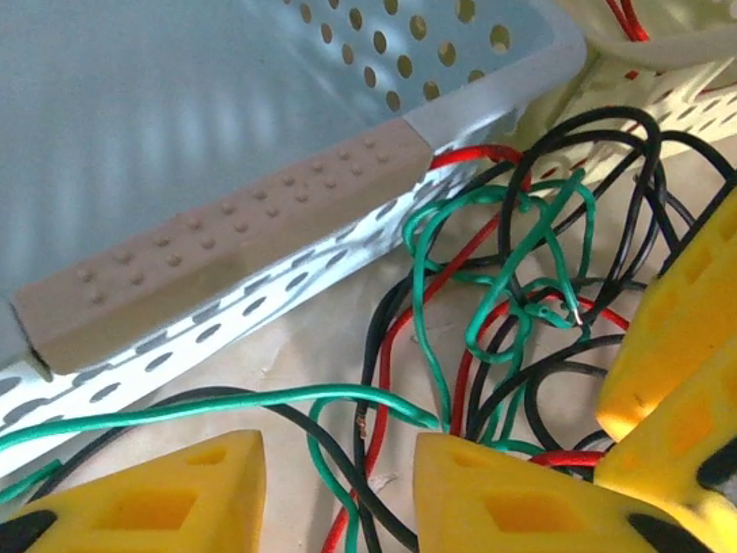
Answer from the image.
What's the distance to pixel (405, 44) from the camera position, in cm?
18.3

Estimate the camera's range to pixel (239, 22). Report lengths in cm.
23.7

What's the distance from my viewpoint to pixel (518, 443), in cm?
16.4

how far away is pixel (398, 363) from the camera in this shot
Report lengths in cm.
17.4

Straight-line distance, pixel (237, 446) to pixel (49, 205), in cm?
13.7

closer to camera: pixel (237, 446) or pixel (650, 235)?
pixel (237, 446)

